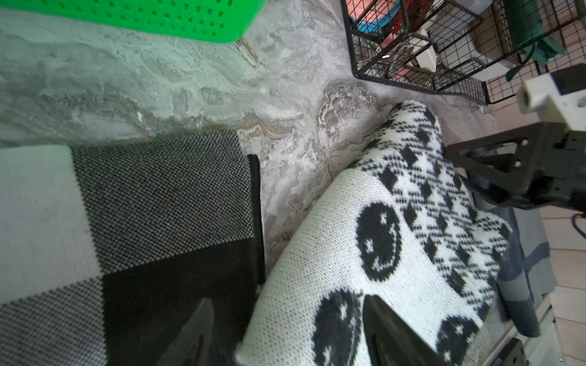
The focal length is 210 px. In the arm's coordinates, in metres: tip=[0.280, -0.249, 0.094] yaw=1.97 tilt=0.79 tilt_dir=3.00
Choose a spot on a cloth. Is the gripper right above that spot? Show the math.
Cloth: at (393, 237)
Where the gripper would land: (250, 277)
Error right in the image ≈ 0.120 m
Error up in the image ≈ 0.024 m
Image right, in the arm's axes = (cos(yaw), sin(yaw)) = (cos(1.97), sin(1.97)) = (-0.389, 0.921)
Image up, in the arm's axes = (-sin(yaw), cos(yaw)) = (-0.921, -0.389)
Move = error right × image right + error up × image up = 0.120 × (-0.389, 0.921) + 0.024 × (-0.921, -0.389) = (-0.069, 0.101) m
Target = tip + move = (0.280, -0.249) + (-0.069, 0.101) = (0.211, -0.148) m
Distance to move = √((-0.069)² + 0.101²) = 0.122 m
Lined up (within 0.02 m)? 0.122 ≥ 0.02, so no
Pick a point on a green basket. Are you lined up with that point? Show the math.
Green basket: at (214, 20)
Where the gripper would land: (250, 277)
Error right in the image ≈ -0.036 m
Error up in the image ≈ 0.168 m
Image right, in the arm's axes = (cos(yaw), sin(yaw)) = (cos(1.97), sin(1.97)) = (-0.389, 0.921)
Image up, in the arm's axes = (-sin(yaw), cos(yaw)) = (-0.921, -0.389)
Move = error right × image right + error up × image up = -0.036 × (-0.389, 0.921) + 0.168 × (-0.921, -0.389) = (-0.141, -0.099) m
Target = tip + move = (0.280, -0.249) + (-0.141, -0.099) = (0.139, -0.348) m
Distance to move = √((-0.141)² + (-0.099)²) = 0.172 m
Lined up (within 0.02 m)? 0.172 ≥ 0.02, so no
